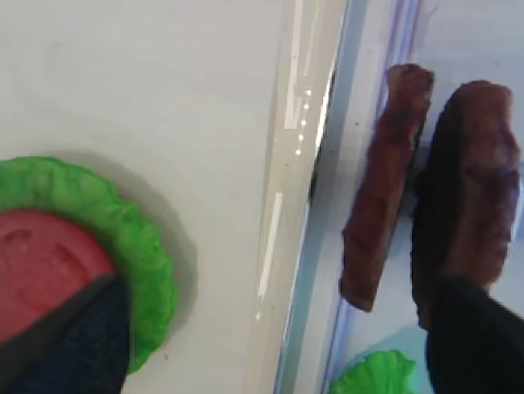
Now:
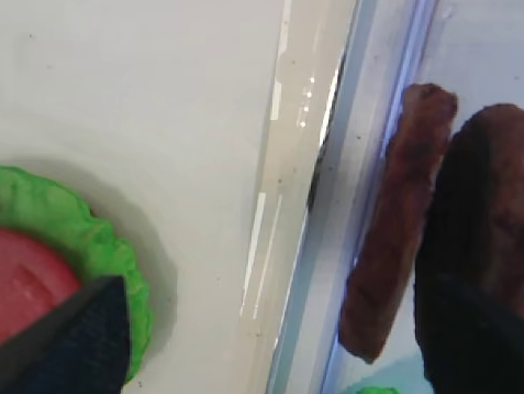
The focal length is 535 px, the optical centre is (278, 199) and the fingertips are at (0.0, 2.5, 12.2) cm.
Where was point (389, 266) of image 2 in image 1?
[376, 214]
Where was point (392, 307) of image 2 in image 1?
[381, 251]
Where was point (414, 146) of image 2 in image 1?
[395, 114]
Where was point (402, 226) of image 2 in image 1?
[387, 181]
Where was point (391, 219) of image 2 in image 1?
[377, 176]
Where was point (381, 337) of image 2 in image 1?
[374, 278]
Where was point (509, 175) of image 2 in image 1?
[477, 135]
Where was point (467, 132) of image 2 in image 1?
[448, 109]
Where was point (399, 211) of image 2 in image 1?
[383, 169]
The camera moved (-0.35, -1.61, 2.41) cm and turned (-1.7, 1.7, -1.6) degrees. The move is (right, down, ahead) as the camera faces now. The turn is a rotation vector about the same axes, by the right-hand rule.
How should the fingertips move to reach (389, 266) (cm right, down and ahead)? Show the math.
In image 1: (376, 214)
Lens distortion: small
Without the rotation = (376, 214) rotated by (1.7, -1.7, 1.6) degrees = (359, 201)
Disparity in y = 201 - 266 = -65 px
Pixels from centre = 201 - 199 = 2 px
Depth = (focal length * move down - pixels from centre * move ahead) / disparity = (535 * (-1.61) - 2 * 2.41) / (-65) = (-861.35 - 4.82) / (-65) = -866.17 / (-65) = 13.3 cm
Right of the camera = (x - centre x) * depth / focal length = (389 - 278) * 13.3 / 535 = 2.8 cm
Down from the camera = (y - centre y) * depth / focal length = (266 - 199) * 13.3 / 535 = 1.7 cm
Offset = (right, down, depth) - fingertips = (2.8, 1.7, 13.3) - (0.0, 2.5, 12.2) = (2.8, -0.8, 1.1) cm
If I closed now, would that point be between the fingertips? maybe
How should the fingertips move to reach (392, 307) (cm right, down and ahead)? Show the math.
In image 1: (381, 251)
Lens distortion: small
Without the rotation = (381, 251) rotated by (1.7, -1.7, 1.6) degrees = (363, 237)
Disparity in y = 237 - 307 = -70 px
Pixels from centre = 237 - 199 = 38 px
Depth = (focal length * move down - pixels from centre * move ahead) / disparity = (535 * (-1.61) - 38 * 2.41) / (-70) = (-861.35 - 91.58) / (-70) = -952.93 / (-70) = 13.6 cm
Right of the camera = (x - centre x) * depth / focal length = (392 - 278) * 13.6 / 535 = 2.9 cm
Down from the camera = (y - centre y) * depth / focal length = (307 - 199) * 13.6 / 535 = 2.7 cm
Offset = (right, down, depth) - fingertips = (2.9, 2.7, 13.6) - (0.0, 2.5, 12.2) = (2.9, 0.2, 1.4) cm
If I closed now, would that point be between the fingertips? maybe
